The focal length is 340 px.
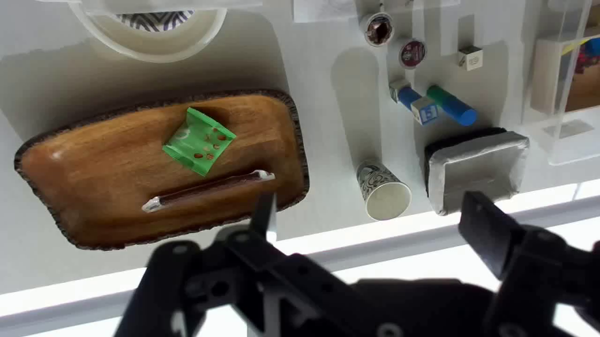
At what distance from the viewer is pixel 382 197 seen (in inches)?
24.85

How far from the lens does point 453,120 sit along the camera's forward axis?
690mm

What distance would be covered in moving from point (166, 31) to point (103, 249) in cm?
42.3

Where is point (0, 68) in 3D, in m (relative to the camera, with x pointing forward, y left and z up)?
(0.516, 0.451, 0.153)

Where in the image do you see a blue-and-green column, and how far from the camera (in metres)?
[450,104], 0.581 metres

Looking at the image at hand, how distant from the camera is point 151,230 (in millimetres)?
679

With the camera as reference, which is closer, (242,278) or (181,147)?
(242,278)

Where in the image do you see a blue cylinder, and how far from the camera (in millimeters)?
(408, 96), 579 millimeters

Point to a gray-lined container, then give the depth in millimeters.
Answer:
[478,150], 634 millimeters

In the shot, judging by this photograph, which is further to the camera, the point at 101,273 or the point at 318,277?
the point at 101,273

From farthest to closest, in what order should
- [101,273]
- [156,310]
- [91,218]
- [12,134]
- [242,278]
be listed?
[101,273] → [91,218] → [12,134] → [242,278] → [156,310]

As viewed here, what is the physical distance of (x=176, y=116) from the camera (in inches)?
22.79

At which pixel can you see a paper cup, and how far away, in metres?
(384, 189), 0.622 metres

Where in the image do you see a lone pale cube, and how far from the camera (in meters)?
(470, 58), 0.594 meters

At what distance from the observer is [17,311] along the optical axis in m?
0.776

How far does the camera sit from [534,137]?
2.373 ft

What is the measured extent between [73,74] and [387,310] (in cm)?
61.9

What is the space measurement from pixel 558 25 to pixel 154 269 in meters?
0.775

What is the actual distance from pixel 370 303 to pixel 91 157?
0.641 metres

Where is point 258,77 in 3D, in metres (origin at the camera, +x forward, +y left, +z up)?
(0.585, 0.074, 0.157)

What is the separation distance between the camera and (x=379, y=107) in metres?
0.650

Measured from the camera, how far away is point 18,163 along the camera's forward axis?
527 mm
